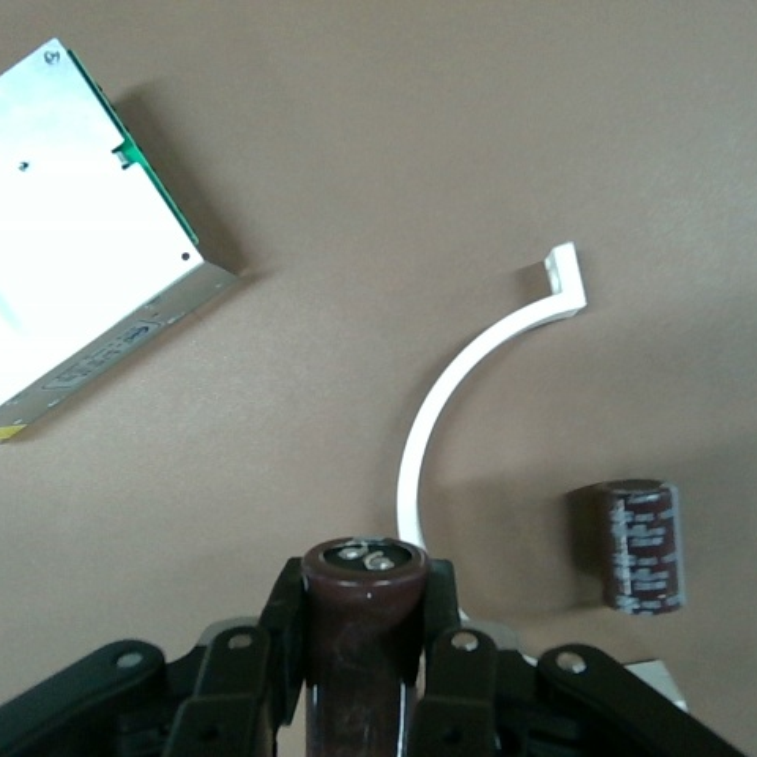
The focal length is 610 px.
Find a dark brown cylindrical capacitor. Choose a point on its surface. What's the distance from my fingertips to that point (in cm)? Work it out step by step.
Where the fingertips would meet: at (367, 616), depth ≈ 16.4 cm
Dark brown cylindrical capacitor: at (644, 566), depth ≈ 22.6 cm
Ahead = object depth - fingertip depth = 22.6 - 16.4 = 6.2 cm
Right of the fingertips ≈ 9.9 cm
Down from the fingertips ≈ 0.5 cm
Total distance = sqrt(ahead^2 + right^2 + down^2) = sqrt(6.2^2 + 9.9^2 + 0.5^2) = 11.7 cm
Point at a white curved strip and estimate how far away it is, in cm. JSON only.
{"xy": [566, 300], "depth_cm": 22.7}
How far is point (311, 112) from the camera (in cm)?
25.5
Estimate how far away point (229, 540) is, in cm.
26.1
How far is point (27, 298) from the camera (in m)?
0.223
